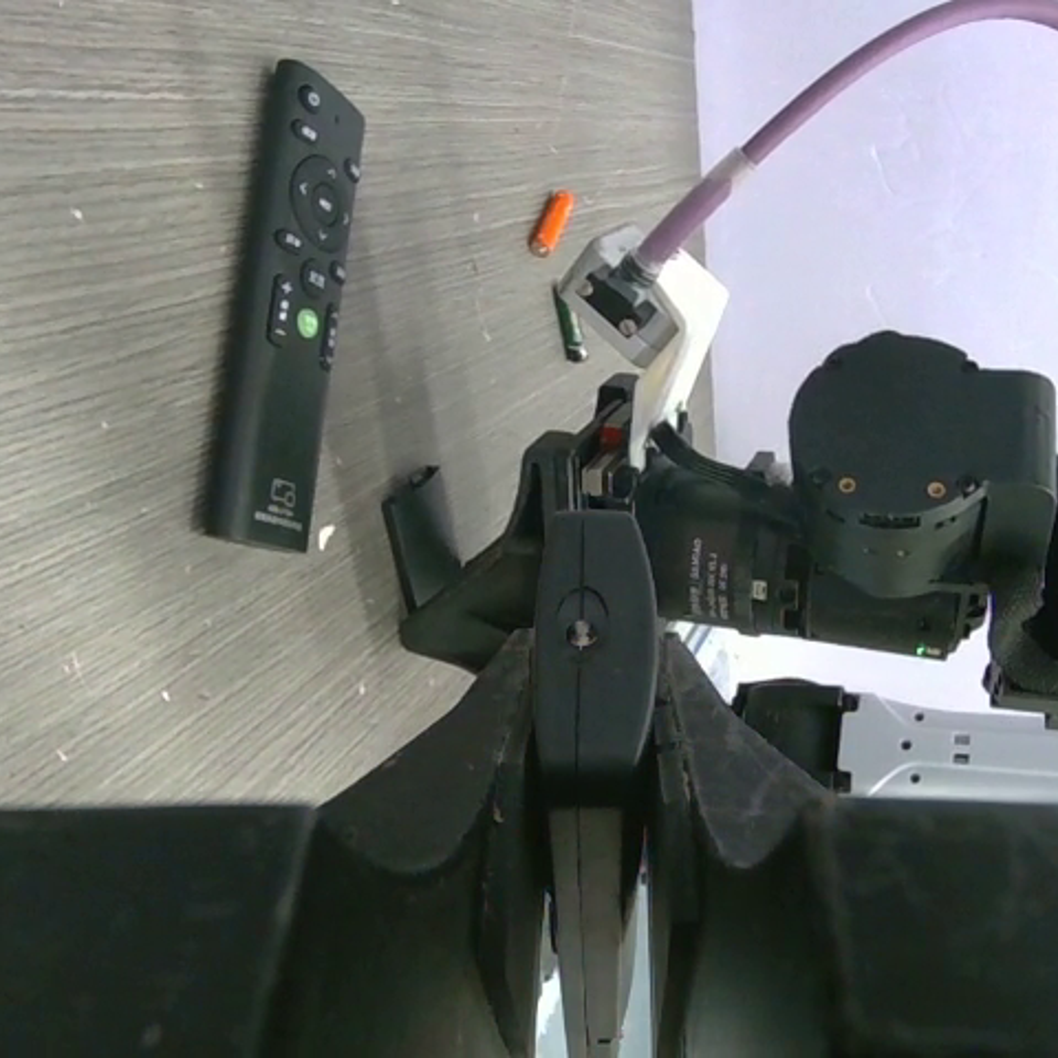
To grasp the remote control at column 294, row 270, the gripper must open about 33 millimeters.
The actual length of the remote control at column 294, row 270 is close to 149 millimeters.
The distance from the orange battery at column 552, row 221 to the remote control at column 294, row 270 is 212 millimeters.
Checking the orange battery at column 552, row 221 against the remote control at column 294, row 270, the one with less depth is the remote control.
